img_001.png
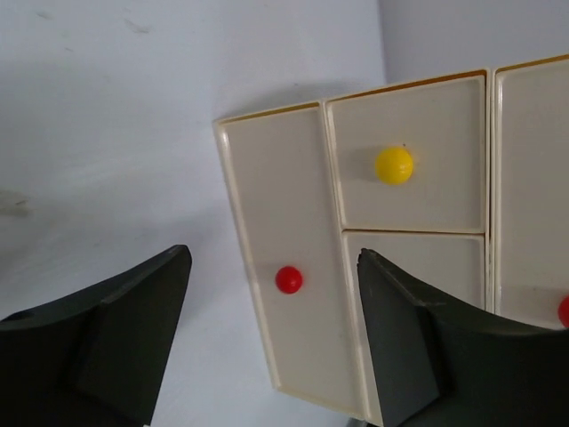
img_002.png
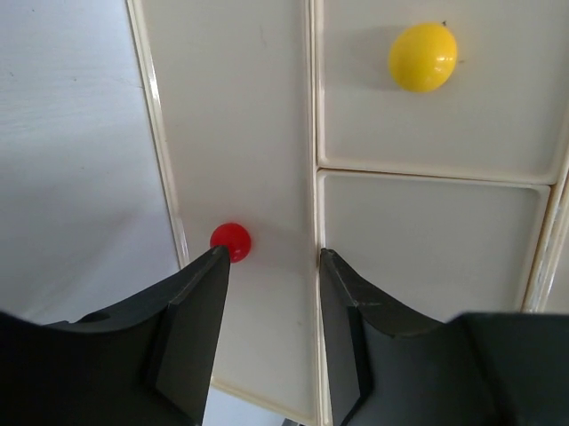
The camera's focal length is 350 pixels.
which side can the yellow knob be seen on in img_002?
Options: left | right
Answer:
right
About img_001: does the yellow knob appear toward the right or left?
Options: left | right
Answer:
right
